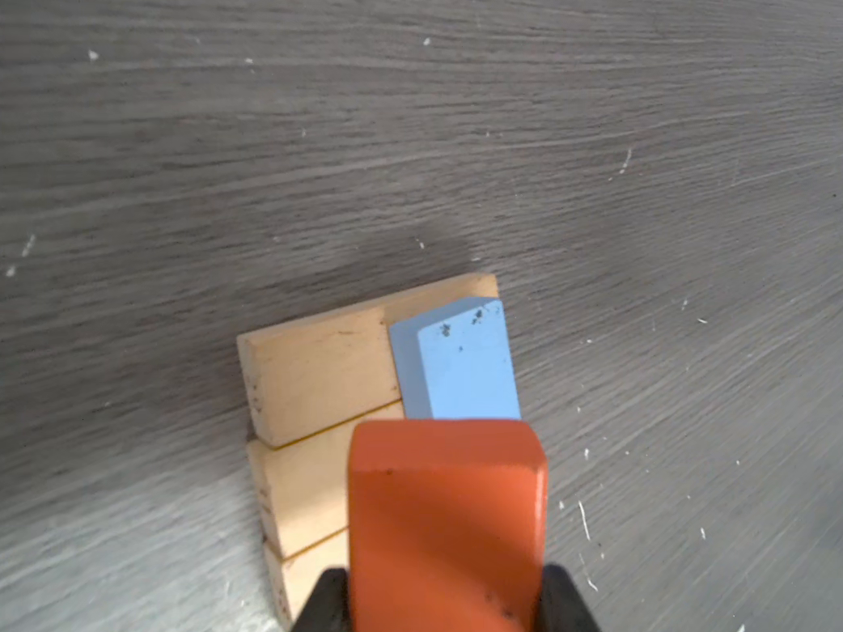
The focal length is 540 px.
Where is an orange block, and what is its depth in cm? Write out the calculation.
Pixel: (448, 483)
Edges: (350, 609), (535, 609)
Span in pixels = 535 - 350 = 185 px
True span ~ 2.6 cm
Depth = focal length * true span / span in pixels = 540 * 2.6 / 185 = 7.6 cm
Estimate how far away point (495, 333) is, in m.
0.144
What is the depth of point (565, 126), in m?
0.202
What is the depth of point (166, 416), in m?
0.125
